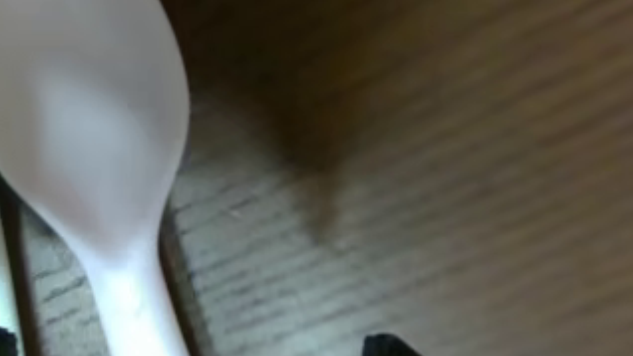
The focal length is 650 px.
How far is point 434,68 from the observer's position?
0.106m

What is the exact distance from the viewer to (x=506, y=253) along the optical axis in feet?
0.400

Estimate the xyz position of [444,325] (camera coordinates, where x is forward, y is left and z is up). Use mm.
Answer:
(126, -22, -27)

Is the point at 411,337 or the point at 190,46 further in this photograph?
the point at 411,337

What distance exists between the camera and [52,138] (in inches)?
3.64

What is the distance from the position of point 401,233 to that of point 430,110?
22mm

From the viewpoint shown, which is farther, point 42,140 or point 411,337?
point 411,337

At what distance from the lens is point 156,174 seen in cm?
10.0

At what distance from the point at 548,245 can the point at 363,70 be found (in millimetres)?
47

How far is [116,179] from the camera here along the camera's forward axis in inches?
3.84

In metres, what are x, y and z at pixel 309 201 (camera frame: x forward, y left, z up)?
(0.112, 0.002, -0.004)

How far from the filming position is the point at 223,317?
0.387 feet

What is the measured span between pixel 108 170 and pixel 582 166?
0.255 ft

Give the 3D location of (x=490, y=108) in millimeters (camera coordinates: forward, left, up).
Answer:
(110, -27, 11)

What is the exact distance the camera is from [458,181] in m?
0.115

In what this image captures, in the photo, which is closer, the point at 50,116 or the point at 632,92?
the point at 50,116

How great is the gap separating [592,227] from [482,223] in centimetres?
1.9

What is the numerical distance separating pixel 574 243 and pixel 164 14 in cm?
8.1

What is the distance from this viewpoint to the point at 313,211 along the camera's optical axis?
11.3 cm

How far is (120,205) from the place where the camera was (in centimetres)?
10.0
